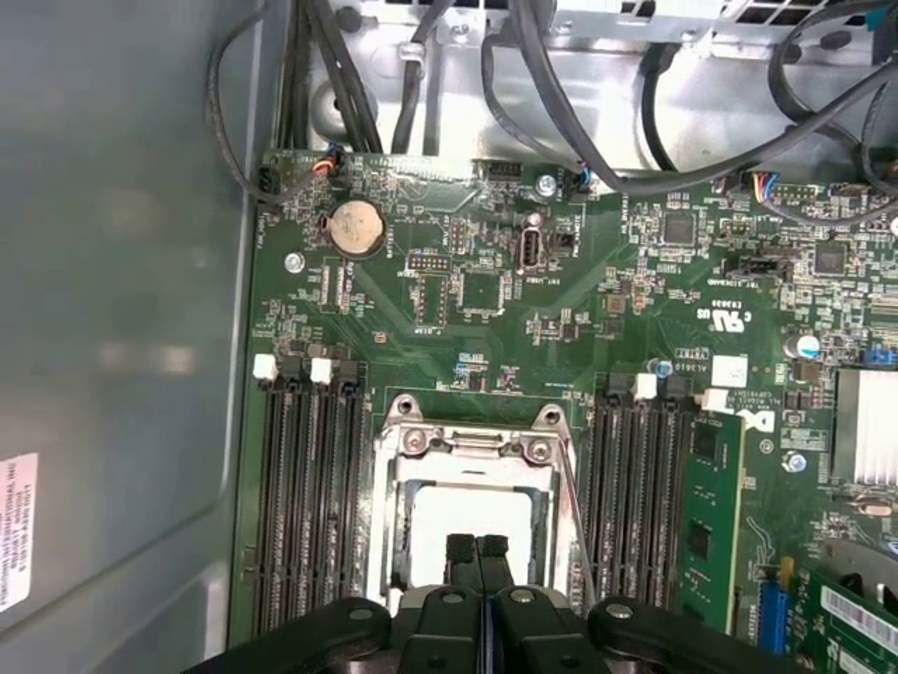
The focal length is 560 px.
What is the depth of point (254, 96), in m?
0.209
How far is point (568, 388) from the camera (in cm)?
21.1
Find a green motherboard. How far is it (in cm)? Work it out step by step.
Pixel: (494, 291)
Edge pixels: (246, 399), (835, 399)
Size in the image = 835 - 246 = 589 px
Actual size ≈ 22.4 cm
Depth = focal length × actual size / size in the image = 560 × 22.4 / 589 = 21.3 cm
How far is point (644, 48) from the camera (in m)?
0.223
